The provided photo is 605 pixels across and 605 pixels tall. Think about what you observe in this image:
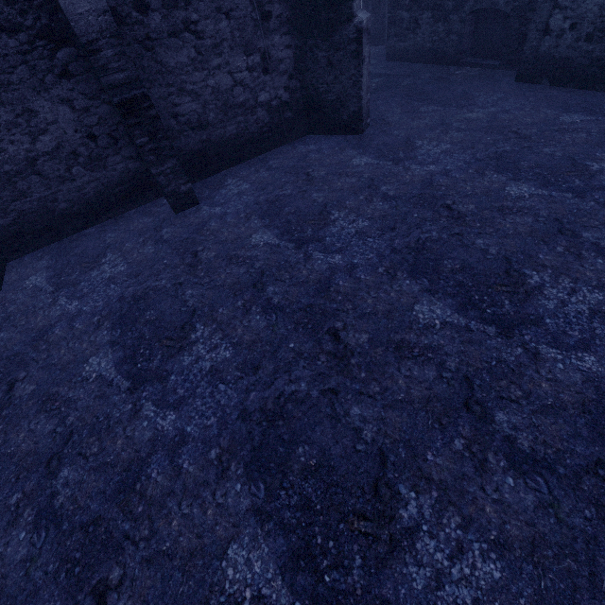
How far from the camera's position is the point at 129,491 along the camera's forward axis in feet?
10.3

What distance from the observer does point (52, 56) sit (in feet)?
17.7

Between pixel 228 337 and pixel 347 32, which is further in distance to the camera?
pixel 347 32

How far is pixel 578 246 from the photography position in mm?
4281

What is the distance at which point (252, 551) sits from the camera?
8.65 feet

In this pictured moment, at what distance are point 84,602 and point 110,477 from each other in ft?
3.21

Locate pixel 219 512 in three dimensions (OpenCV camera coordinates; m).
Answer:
(-0.79, 2.00, 2.87)

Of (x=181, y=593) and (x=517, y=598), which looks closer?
(x=517, y=598)

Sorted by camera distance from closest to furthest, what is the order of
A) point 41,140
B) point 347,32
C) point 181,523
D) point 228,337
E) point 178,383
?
point 181,523 < point 178,383 < point 228,337 < point 41,140 < point 347,32

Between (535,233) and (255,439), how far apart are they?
4.93m

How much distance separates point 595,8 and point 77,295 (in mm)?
12557

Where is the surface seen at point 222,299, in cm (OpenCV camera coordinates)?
(-127, -5, 481)

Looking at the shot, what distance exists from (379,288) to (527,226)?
2.60 m

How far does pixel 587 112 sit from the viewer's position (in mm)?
6816

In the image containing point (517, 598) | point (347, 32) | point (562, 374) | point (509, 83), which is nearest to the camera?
point (517, 598)

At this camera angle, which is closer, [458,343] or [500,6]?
[458,343]

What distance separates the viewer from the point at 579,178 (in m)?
5.30

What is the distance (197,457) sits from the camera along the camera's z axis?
325 centimetres

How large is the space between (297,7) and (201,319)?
7.27m

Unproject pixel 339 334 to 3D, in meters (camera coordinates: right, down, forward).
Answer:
(0.49, 0.42, 3.99)

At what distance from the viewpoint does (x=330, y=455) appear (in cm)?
304

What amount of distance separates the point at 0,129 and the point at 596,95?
42.3 feet

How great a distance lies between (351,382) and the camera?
11.5ft
